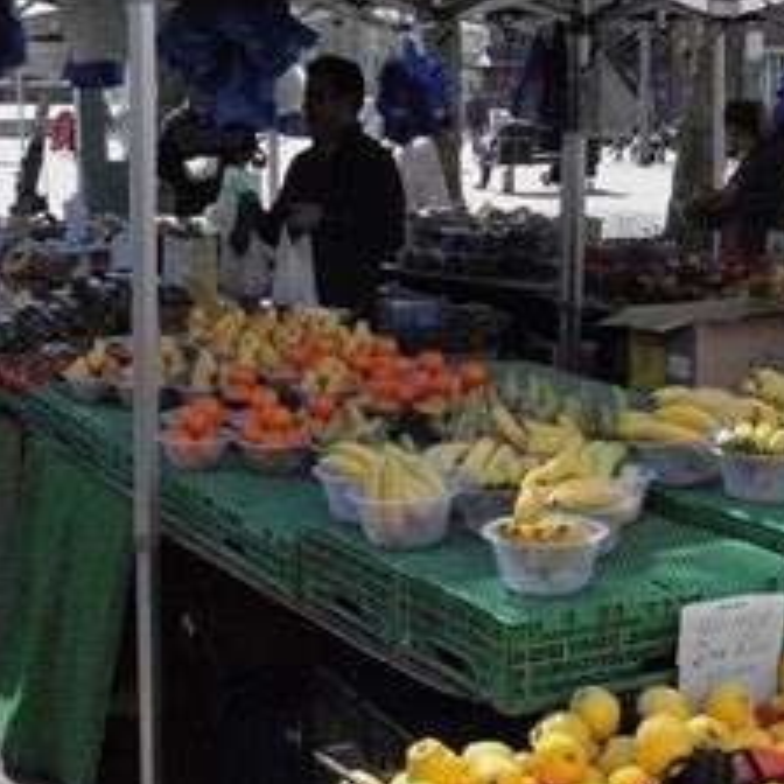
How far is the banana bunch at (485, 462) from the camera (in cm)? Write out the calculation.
Edge pixels: (435, 458), (526, 458)
True size ≈ 22.6 cm
Size in the image = 526 - 435 = 91 px
Focal length ≈ 1980 px
Depth = focal length · true size / size in the image = 1980 · 22.6 / 91 = 491.7 cm
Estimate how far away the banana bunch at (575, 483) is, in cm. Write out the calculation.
Edge pixels: (513, 500), (622, 500)
True size ≈ 24.8 cm
Size in the image = 622 - 513 = 109 px
Depth = focal length · true size / size in the image = 1980 · 24.8 / 109 = 450.5 cm
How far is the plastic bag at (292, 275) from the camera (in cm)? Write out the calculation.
Edge pixels: (288, 232), (288, 308)
True size ≈ 31.9 cm
Size in the image = 308 - 232 = 76 px
Depth = focal length · true size / size in the image = 1980 · 31.9 / 76 = 831.1 cm
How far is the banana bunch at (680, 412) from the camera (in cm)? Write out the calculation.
Edge pixels: (616, 412), (740, 419)
True size ≈ 33.7 cm
Size in the image = √((740 - 616)² + (419 - 412)²) = 124 px
Depth = focal length · true size / size in the image = 1980 · 33.7 / 124 = 538.1 cm
